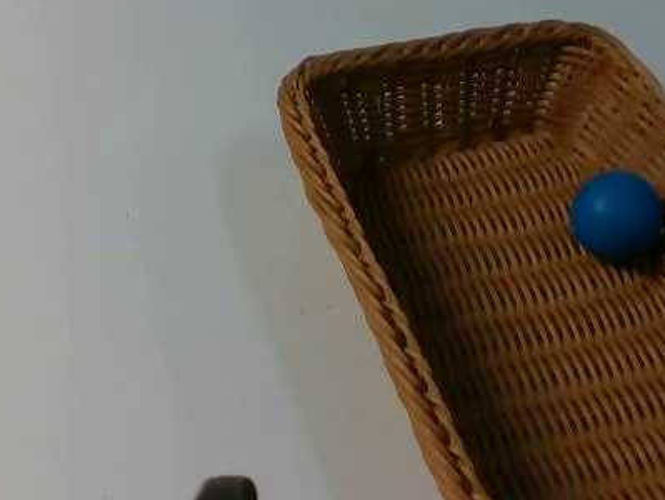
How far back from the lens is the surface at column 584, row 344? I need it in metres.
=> approximately 0.494m
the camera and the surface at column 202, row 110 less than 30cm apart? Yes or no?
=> no
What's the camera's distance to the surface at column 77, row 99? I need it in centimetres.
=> approximately 60.5cm
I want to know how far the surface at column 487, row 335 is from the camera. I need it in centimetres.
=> approximately 49.4cm
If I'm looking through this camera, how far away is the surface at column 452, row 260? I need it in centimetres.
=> approximately 52.5cm
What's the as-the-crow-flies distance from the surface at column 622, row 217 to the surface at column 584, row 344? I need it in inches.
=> approximately 2.6in
